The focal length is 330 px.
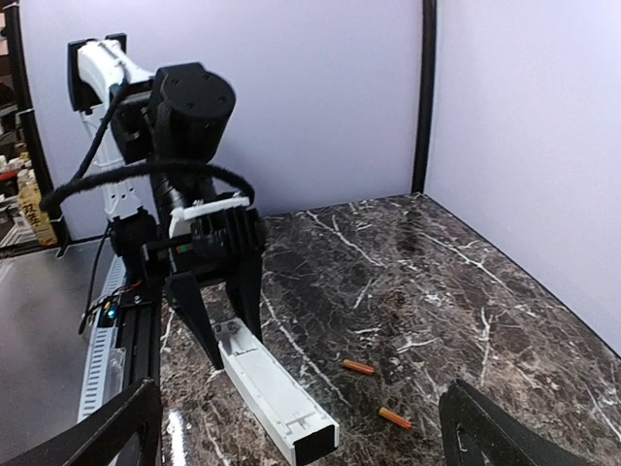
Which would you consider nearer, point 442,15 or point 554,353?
point 554,353

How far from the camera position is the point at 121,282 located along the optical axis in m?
0.597

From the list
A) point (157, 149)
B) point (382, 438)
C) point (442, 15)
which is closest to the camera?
point (157, 149)

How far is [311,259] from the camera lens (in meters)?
0.659

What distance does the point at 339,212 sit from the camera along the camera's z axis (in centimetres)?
83.3

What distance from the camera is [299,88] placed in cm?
74.6

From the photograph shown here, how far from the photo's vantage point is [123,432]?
69 millimetres

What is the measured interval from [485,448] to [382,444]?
0.330 m

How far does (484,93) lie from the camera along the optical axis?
646 mm

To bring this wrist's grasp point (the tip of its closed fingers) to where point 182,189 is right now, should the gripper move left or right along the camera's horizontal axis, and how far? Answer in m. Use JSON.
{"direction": "left", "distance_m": 0.095}

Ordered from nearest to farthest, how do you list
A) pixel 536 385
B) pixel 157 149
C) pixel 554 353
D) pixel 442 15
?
pixel 157 149 < pixel 536 385 < pixel 554 353 < pixel 442 15

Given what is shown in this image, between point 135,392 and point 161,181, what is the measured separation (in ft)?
0.705

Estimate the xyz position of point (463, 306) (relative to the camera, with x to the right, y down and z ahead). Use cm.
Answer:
(28.1, 12.6, 52.2)

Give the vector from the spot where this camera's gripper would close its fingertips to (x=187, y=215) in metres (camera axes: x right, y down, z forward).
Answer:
(-0.081, -0.065, 0.133)

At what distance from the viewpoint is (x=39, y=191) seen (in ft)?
2.100

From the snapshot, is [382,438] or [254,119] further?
[254,119]

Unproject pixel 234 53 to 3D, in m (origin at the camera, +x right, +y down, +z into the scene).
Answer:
(-0.150, -0.402, 0.661)

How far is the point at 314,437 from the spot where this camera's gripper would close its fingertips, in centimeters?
7.9

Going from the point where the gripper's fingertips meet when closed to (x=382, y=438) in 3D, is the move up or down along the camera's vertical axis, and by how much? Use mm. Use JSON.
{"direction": "down", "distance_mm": 192}

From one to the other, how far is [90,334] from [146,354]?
0.410 ft

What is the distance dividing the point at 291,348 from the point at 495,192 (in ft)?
1.902

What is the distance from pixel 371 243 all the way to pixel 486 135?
38.0cm

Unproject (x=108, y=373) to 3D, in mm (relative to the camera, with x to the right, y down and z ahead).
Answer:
(-288, 208, 409)

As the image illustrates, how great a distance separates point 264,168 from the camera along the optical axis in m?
0.812

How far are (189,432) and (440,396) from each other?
32.5 cm

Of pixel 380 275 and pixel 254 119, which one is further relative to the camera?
pixel 254 119

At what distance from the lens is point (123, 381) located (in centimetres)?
40.2
